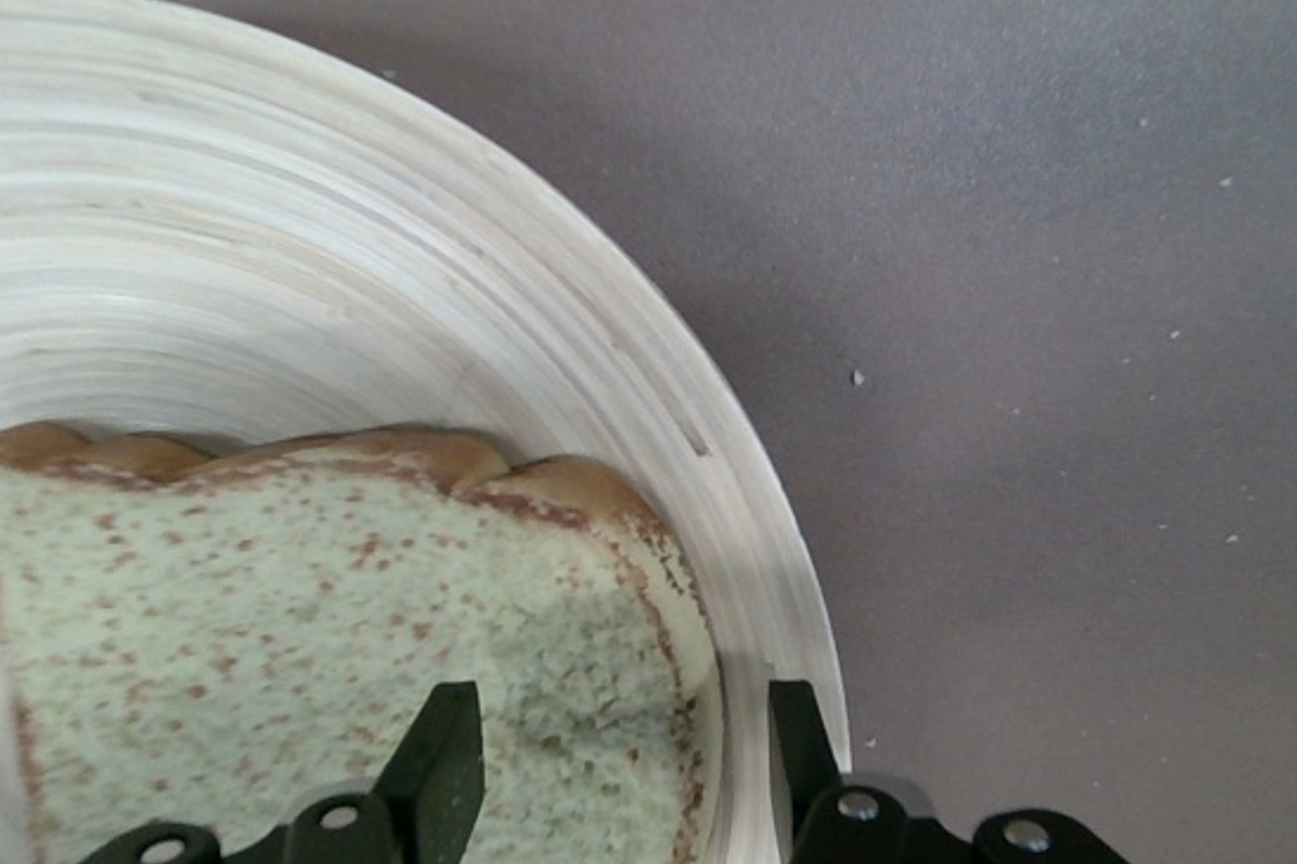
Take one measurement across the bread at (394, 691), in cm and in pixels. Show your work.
Real size ≈ 13.6 cm
Endpoints: (12, 686), (717, 696)
Size in the image = √((717 − 12)² + (696 − 686)²) = 705 px
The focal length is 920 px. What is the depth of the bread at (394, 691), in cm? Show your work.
Depth = focal length × real size / size in the image = 920 × 13.6 / 705 = 17.7 cm
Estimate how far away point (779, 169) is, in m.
0.192
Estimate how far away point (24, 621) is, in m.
0.173
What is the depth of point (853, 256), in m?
0.194
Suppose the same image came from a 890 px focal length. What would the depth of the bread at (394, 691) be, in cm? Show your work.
Depth = focal length × real size / size in the image = 890 × 13.6 / 705 = 17.2 cm
